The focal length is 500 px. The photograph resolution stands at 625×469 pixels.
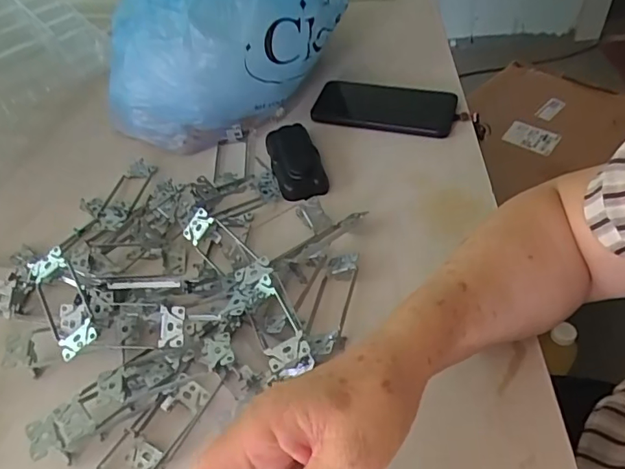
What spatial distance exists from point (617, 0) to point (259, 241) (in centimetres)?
181.0

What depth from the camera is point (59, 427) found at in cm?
36.7

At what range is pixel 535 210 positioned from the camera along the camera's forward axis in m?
0.383

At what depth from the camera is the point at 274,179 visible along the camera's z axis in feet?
1.795

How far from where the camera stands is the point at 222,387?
1.290 feet

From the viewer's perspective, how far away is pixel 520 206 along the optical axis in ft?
1.279

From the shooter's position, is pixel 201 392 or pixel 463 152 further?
pixel 463 152

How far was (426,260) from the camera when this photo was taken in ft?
1.538

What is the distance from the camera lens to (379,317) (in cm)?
43.2

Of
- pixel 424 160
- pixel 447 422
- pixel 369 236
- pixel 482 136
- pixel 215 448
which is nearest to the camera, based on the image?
pixel 215 448

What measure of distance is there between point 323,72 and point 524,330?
40.2cm

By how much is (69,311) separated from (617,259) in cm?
42.9

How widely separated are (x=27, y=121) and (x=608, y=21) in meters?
1.912

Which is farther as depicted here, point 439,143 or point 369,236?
point 439,143

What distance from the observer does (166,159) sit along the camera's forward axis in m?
0.596

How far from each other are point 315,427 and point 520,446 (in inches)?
7.07

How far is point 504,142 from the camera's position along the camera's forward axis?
1.081 metres

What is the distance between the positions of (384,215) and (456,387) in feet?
0.594

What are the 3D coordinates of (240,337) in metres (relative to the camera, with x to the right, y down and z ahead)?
(-0.060, 0.087, 0.423)

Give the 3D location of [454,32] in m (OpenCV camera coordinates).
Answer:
(0.501, -0.717, 1.773)

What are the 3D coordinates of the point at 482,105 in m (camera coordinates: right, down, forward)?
(0.382, -0.290, 1.129)

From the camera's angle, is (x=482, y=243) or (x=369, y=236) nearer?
(x=482, y=243)

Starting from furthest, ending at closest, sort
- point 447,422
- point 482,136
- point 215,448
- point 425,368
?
point 482,136 → point 447,422 → point 425,368 → point 215,448
